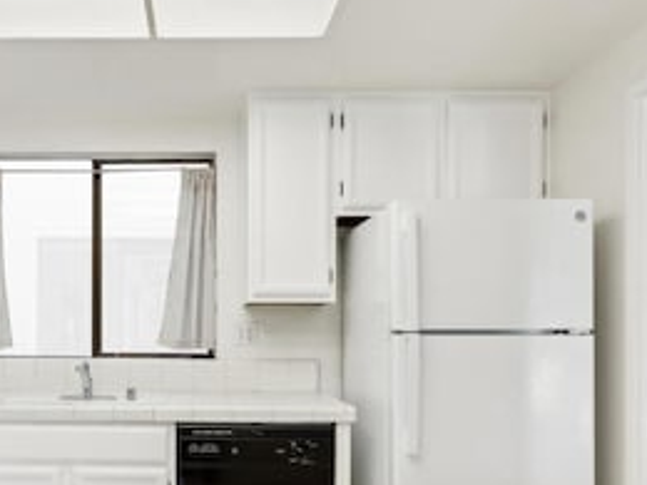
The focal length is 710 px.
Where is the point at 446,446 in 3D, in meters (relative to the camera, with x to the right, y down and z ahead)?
(0.43, 0.75, 2.67)

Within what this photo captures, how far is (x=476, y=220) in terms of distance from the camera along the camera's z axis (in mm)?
2789

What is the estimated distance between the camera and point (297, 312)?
3.51 m

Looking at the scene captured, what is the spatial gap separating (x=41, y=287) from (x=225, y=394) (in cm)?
108

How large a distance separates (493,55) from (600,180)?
2.09 ft

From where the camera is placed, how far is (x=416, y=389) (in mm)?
2656

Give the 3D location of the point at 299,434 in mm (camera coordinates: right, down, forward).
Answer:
(-102, 755, 2760)

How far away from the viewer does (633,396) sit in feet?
9.17

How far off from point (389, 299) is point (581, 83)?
126 cm

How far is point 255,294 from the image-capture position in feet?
10.4

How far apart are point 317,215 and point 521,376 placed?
108 centimetres

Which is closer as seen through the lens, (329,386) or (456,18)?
(456,18)

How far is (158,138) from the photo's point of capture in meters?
3.54

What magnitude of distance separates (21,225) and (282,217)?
1.35 meters

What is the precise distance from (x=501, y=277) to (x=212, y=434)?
1217 mm

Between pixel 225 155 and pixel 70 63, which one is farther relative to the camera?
pixel 225 155

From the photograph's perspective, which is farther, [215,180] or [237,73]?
[215,180]

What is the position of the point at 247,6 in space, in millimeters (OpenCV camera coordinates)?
(-275, -774, 2469)

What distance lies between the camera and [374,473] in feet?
9.26

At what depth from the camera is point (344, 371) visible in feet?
11.2

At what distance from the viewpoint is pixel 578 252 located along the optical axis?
2839 mm
